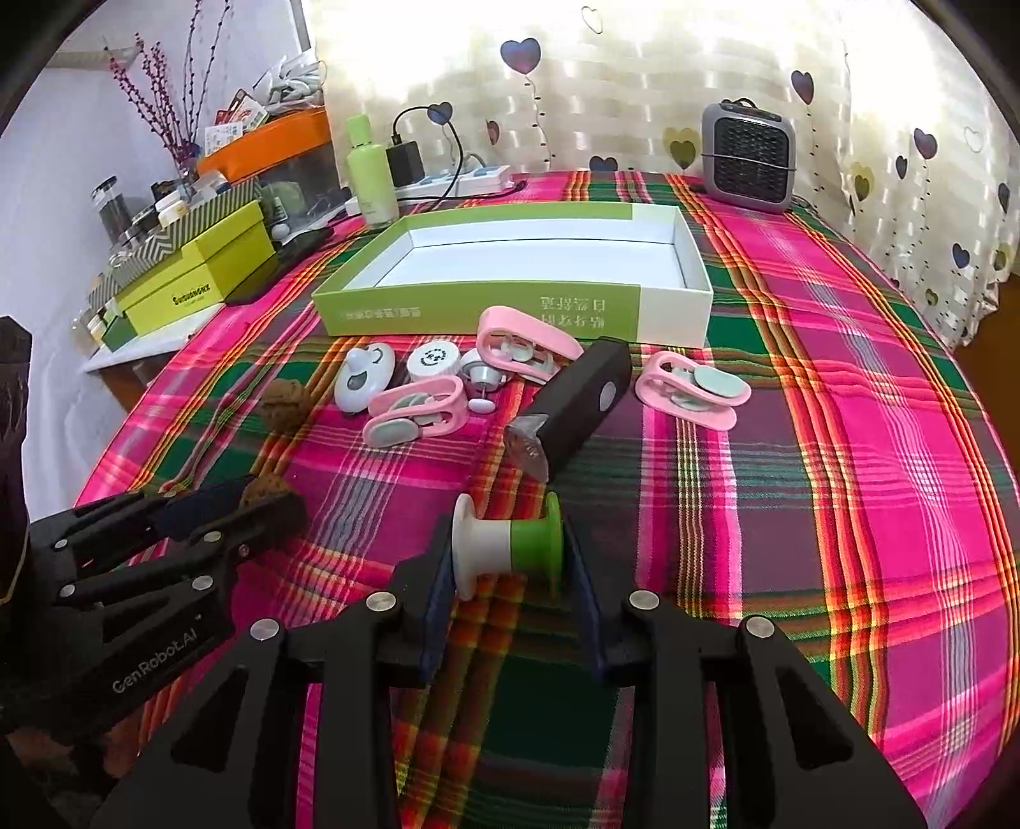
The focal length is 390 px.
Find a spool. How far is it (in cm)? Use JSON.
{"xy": [529, 548], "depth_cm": 10.6}
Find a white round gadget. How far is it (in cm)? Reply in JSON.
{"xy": [366, 372], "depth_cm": 18.5}
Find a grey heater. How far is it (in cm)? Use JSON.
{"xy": [749, 145], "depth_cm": 29.3}
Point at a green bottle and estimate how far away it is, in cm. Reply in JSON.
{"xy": [366, 162], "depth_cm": 36.1}
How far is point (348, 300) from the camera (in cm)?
22.1
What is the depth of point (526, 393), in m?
0.185
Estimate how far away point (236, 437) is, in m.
0.201
